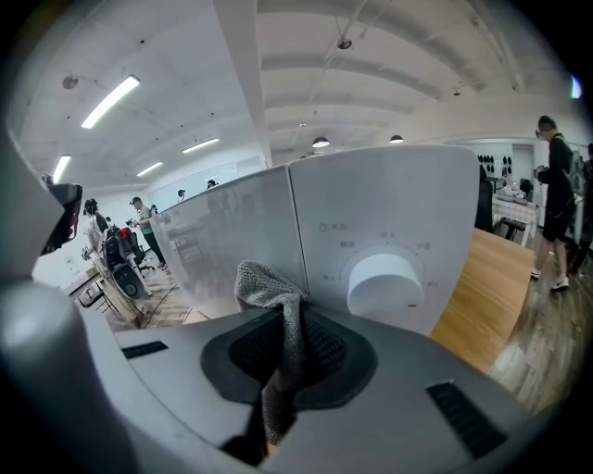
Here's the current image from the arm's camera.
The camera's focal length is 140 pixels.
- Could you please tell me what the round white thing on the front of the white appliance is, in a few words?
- A control knob
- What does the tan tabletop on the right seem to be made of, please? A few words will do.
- Wood, or a wood-look laminate
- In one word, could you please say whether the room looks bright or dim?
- Bright
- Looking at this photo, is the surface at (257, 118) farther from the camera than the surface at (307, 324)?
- yep
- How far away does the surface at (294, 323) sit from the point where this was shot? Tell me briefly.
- Roughly 7.9 cm.
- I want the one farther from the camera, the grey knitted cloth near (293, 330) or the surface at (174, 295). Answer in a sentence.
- That would be the surface at (174, 295).
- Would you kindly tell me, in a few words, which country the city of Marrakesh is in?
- Morocco
